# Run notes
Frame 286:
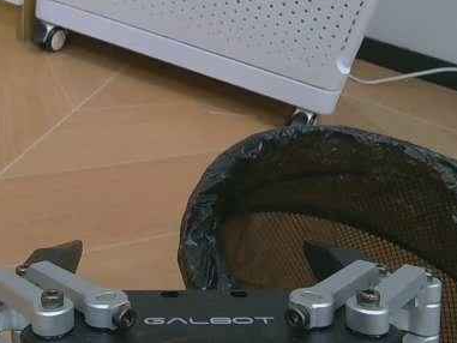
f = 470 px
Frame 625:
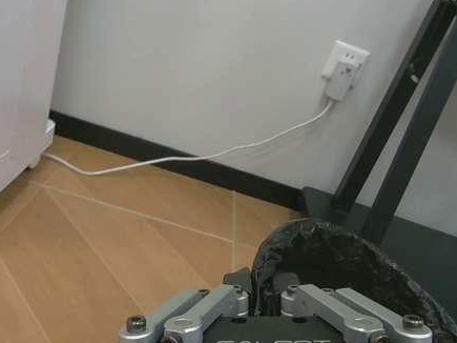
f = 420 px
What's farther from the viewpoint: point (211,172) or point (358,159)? point (211,172)
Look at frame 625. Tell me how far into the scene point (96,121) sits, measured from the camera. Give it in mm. 1024 millimeters
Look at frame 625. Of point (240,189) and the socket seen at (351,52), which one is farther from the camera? point (240,189)
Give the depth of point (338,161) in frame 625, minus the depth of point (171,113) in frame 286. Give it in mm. 264 millimeters
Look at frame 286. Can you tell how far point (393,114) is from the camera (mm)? 1005 millimeters
